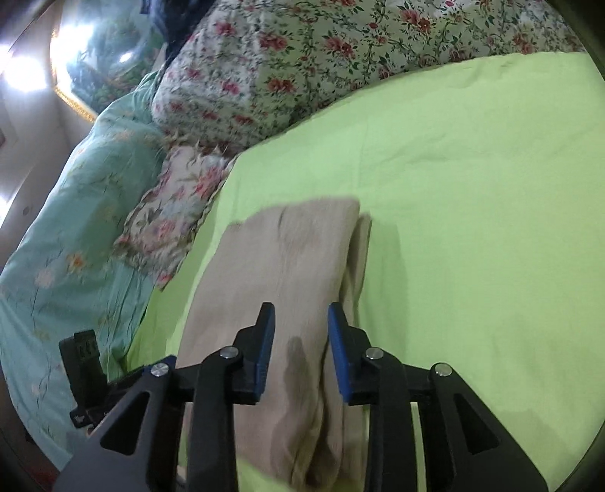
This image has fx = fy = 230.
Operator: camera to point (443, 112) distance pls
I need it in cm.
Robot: I'd estimate 21.5 centimetres.
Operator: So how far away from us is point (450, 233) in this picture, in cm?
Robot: Looks like 17.2 centimetres.
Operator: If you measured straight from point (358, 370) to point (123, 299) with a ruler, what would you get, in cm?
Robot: Close to 70.4 centimetres.
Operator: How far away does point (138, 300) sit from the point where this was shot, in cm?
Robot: That's 55.5 centimetres.
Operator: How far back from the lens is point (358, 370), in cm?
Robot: Point (358, 370) sits about 7.3 centimetres away.
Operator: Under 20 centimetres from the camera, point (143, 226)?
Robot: no
